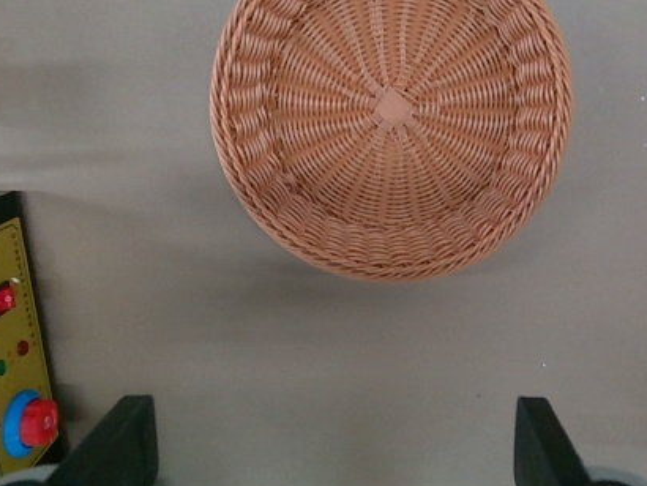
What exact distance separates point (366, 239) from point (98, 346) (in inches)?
11.64

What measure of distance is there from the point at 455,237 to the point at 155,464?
1.335 feet

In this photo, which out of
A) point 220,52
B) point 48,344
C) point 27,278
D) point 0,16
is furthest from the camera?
point 48,344

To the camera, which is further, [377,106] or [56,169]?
[56,169]

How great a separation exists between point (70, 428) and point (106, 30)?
1.325ft

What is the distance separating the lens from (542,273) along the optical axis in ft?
1.884

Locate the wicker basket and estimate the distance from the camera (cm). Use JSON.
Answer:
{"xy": [393, 100], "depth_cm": 52.2}

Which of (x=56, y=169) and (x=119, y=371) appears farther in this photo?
(x=119, y=371)

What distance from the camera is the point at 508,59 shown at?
0.503 meters

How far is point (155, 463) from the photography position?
0.161 m

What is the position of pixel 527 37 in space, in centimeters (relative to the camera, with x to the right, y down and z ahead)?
(16.6, -16.7, 47.4)

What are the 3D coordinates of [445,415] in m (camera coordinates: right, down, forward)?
(0.127, 0.178, 0.630)

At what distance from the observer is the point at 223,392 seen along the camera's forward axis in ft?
2.109

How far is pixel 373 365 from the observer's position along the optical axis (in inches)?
24.38

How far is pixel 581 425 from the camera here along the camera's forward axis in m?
0.621

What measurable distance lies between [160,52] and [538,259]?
1.294 feet

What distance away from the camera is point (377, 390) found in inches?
24.71

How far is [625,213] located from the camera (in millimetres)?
549
